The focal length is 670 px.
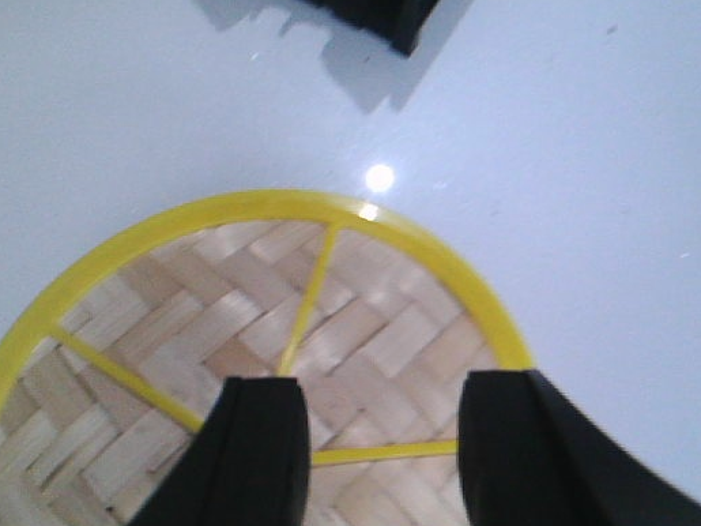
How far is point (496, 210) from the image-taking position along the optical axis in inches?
17.16

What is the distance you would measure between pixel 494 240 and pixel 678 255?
0.12m

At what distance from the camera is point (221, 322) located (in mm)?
250

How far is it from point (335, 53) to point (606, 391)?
11.24 inches

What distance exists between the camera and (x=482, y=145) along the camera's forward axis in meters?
0.45

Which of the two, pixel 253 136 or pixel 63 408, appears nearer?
pixel 63 408

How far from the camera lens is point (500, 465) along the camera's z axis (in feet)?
0.30

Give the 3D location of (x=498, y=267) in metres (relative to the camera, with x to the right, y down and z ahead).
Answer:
(0.094, 0.003, 0.423)

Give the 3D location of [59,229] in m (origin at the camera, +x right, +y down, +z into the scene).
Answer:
(-0.178, -0.021, 0.420)

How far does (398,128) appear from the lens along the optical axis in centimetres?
45.3

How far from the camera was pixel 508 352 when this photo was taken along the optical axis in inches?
10.32

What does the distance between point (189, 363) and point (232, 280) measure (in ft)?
0.12

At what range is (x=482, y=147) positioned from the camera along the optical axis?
0.45 m

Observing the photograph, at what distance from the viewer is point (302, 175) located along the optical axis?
0.44 meters

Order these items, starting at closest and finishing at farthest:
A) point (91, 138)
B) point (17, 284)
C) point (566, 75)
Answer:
point (17, 284) < point (91, 138) < point (566, 75)

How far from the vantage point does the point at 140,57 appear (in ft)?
1.52

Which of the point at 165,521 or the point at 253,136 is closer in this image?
the point at 165,521

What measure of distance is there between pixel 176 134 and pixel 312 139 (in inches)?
3.52

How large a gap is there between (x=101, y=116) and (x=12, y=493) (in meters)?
0.28

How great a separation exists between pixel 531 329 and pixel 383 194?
12.7cm

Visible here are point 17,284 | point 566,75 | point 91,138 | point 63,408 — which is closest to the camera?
point 63,408

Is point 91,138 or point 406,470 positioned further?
point 91,138

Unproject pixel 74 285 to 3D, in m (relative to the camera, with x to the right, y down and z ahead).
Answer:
(-0.105, 0.008, 0.260)
